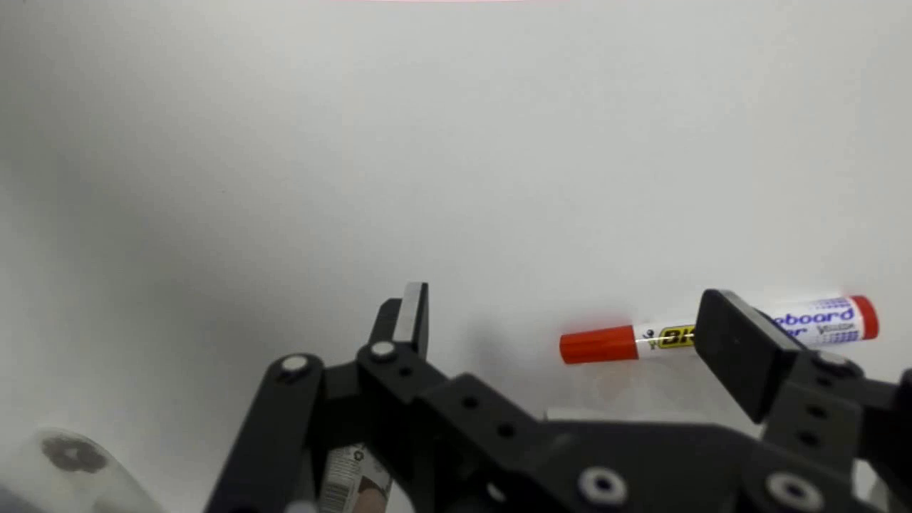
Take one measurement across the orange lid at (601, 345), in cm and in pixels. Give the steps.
Real span ≈ 3.7 cm
Opposite edges: (561, 352), (635, 341)
Span in pixels = sqrt((635 - 561)^2 + (352 - 341)^2) = 75 px
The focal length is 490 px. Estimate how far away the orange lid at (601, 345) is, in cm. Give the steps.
Distance = focal length * real span / span in pixels = 490 * 3.7 / 75 = 24.2 cm
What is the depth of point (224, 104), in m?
0.215
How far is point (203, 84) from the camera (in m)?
0.211
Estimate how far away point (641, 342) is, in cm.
24.3
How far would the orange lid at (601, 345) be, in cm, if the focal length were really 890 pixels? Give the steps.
Distance = focal length * real span / span in pixels = 890 * 3.7 / 75 = 43.9 cm
